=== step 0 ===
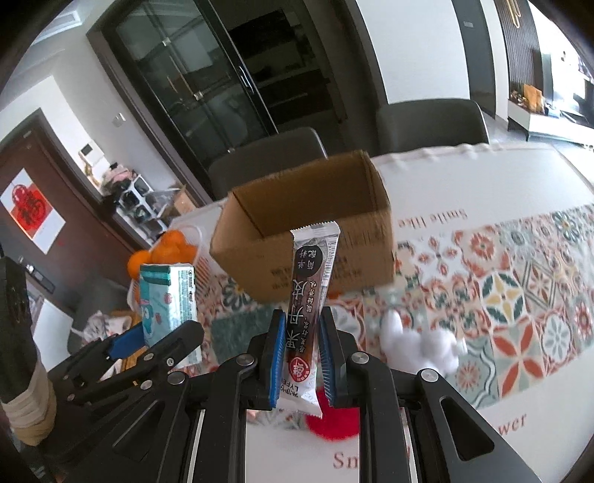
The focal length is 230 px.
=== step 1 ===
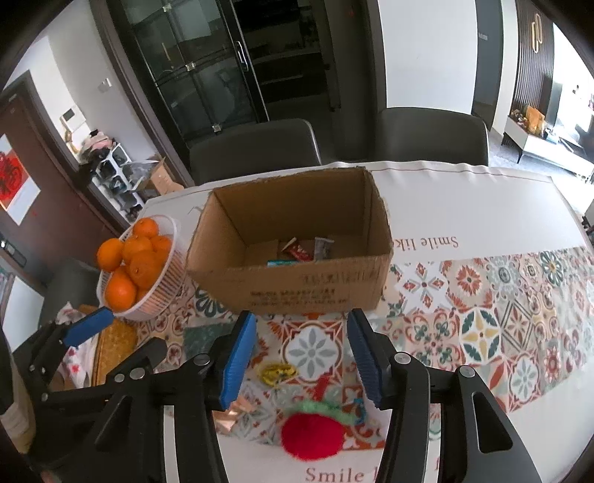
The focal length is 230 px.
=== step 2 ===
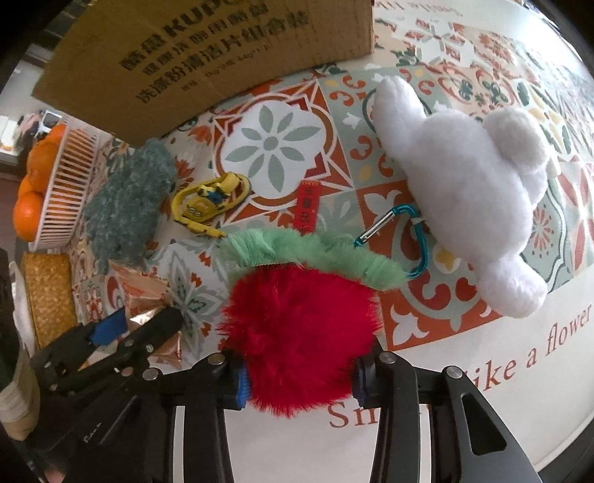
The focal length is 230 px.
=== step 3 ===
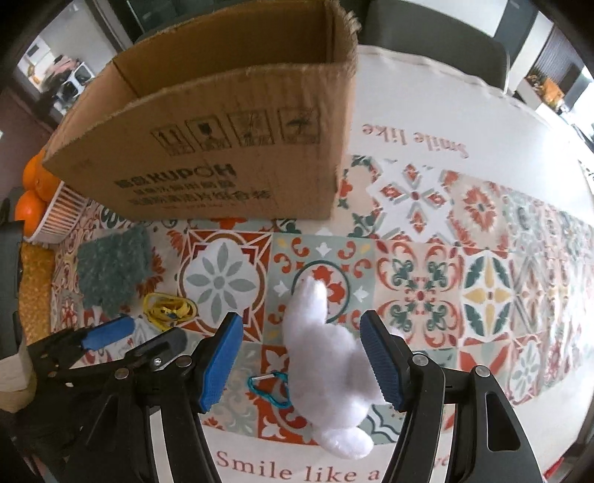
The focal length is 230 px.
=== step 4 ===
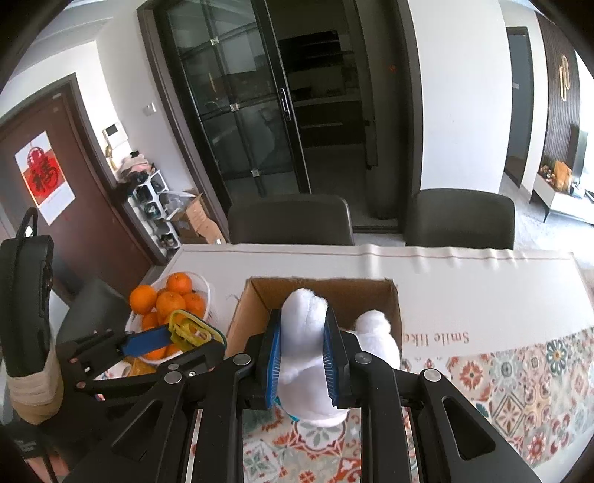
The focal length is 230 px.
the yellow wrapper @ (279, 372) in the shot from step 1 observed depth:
11.2 in.
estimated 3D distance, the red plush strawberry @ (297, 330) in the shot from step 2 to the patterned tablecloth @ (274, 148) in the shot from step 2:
4.7 in.
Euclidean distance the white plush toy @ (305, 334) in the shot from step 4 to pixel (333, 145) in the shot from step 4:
130.0 in.
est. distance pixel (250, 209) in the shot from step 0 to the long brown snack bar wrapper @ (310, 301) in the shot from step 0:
12.7 in.
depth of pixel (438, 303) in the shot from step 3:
7.1 in.
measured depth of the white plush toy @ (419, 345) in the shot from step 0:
8.6 in.
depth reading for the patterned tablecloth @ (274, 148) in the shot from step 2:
5.6 in.
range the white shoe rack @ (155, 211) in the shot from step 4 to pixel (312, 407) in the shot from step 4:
75.9 in.
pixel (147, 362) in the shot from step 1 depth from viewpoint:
4.2 in.
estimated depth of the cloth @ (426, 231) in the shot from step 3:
7.8 in.
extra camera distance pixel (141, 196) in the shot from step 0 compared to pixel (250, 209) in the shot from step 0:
41.9 in.
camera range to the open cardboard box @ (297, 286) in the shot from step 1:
10.1 in.
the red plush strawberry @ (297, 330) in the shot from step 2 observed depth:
3.3 in.
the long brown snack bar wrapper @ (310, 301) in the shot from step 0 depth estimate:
4.5 in.
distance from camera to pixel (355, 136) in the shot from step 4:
108.7 in.
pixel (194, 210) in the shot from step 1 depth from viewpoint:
21.8 in.
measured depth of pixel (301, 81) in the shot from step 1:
93.7 in.
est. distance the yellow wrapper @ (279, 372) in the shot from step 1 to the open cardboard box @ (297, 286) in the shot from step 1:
5.1 in.
